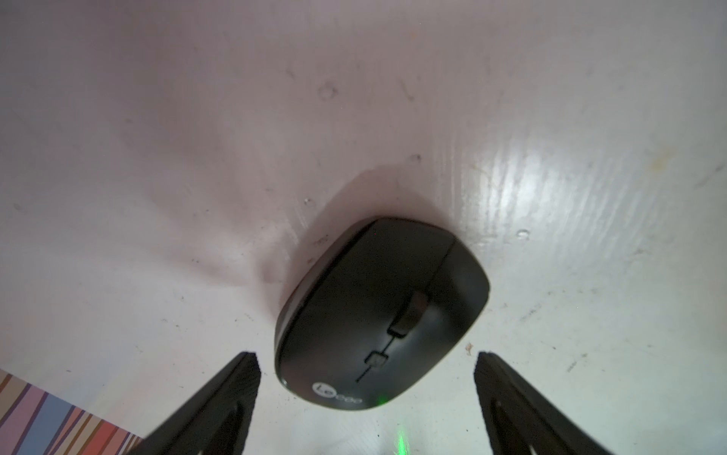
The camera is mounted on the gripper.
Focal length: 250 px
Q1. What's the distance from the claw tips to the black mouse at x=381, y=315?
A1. I'd put it at 30 mm.

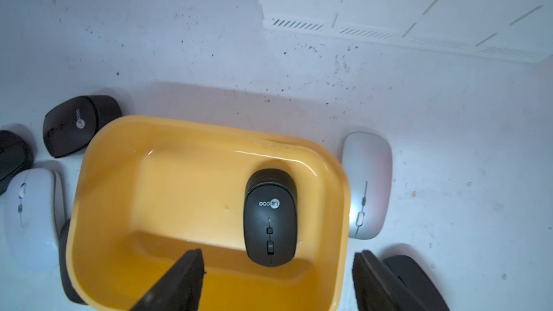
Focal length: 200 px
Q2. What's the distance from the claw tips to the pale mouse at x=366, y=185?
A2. I'd put it at 152 mm.

